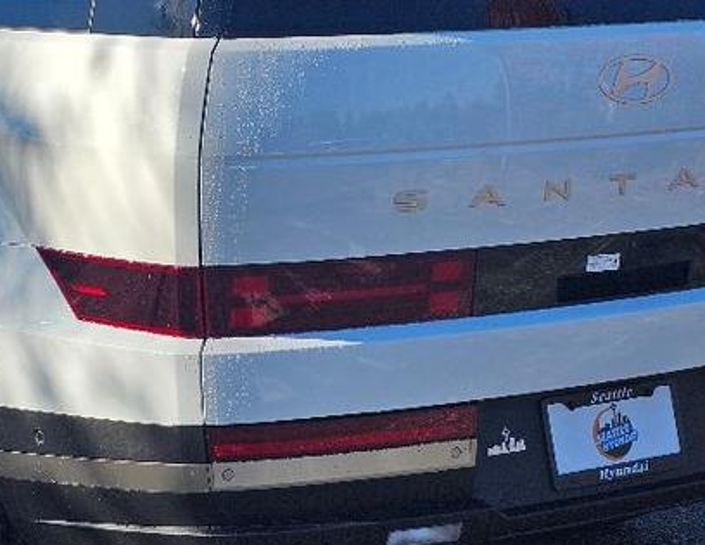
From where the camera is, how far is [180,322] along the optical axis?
3630mm

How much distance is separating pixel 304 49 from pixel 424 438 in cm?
77

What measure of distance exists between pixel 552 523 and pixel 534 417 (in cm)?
22

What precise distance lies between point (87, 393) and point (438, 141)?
2.65 feet

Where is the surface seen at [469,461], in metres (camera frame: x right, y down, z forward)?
(0.22, 0.36, 3.88)

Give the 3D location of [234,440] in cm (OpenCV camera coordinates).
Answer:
(-22, 31, 367)

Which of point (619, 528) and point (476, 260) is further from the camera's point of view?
point (619, 528)

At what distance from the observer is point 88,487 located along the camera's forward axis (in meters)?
3.84

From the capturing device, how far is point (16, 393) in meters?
3.88

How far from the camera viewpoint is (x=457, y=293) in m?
3.81

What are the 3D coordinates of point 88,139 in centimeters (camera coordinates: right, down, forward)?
(-49, -25, 370)

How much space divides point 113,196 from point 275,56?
392mm

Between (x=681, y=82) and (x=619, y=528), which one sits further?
(x=619, y=528)

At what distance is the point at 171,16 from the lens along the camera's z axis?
3.68m

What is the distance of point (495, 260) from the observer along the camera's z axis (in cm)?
385

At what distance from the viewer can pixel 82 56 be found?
12.4ft

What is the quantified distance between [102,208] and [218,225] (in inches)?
9.6

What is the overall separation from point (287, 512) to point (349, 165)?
66 cm

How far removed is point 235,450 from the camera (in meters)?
3.68

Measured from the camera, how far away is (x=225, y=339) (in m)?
3.63
